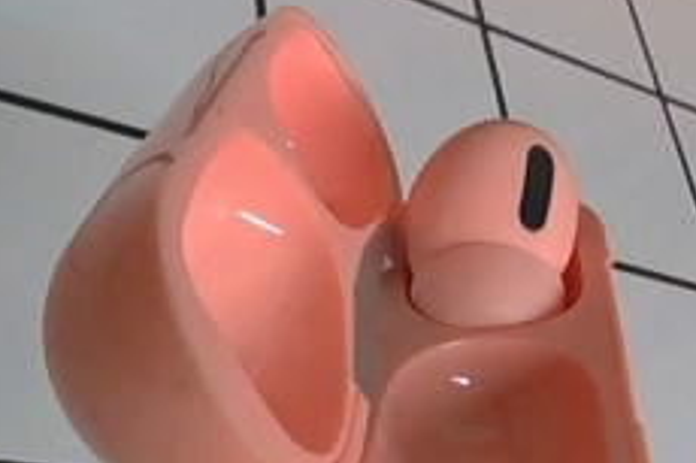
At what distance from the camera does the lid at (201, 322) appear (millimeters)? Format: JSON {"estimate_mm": 66}
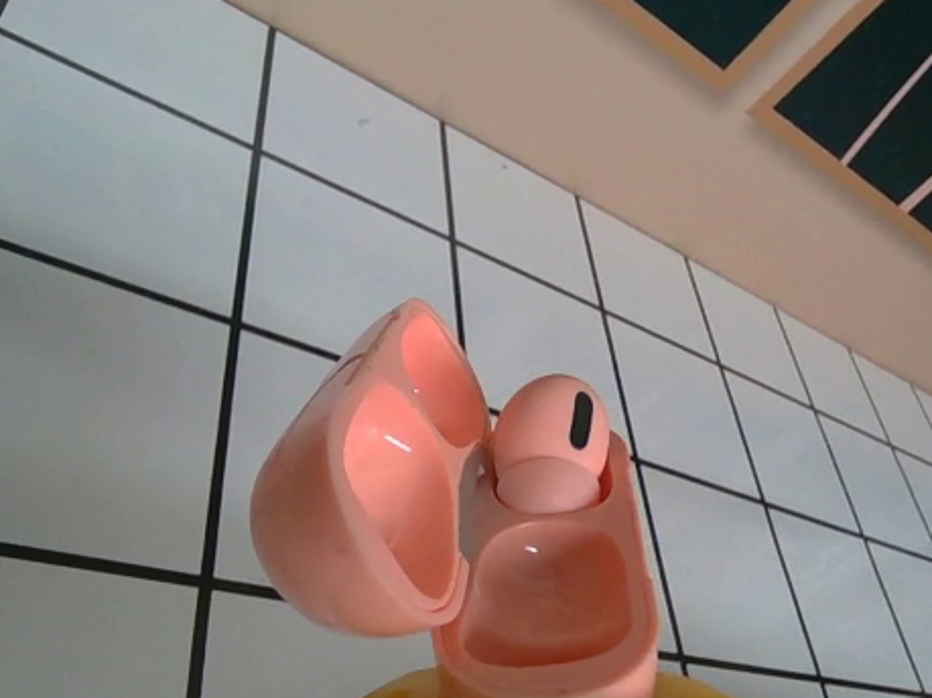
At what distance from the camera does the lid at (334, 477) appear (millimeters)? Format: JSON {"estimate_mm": 64}
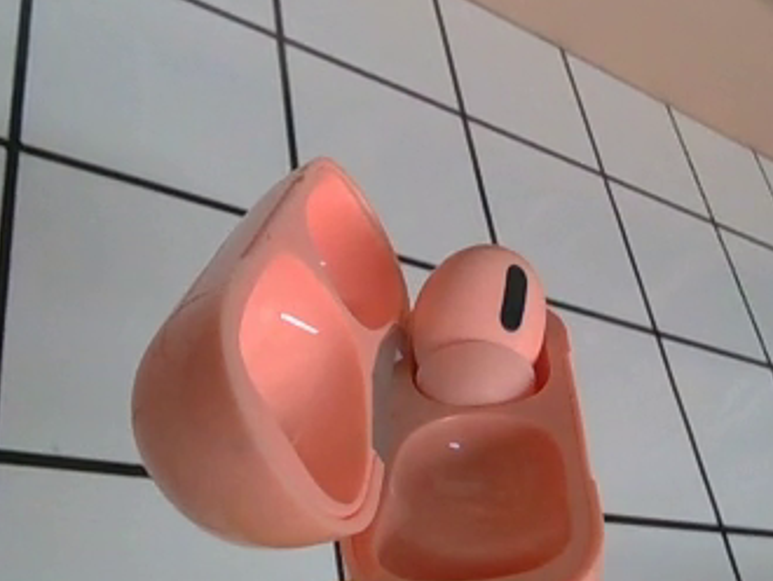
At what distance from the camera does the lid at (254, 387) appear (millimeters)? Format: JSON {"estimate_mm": 66}
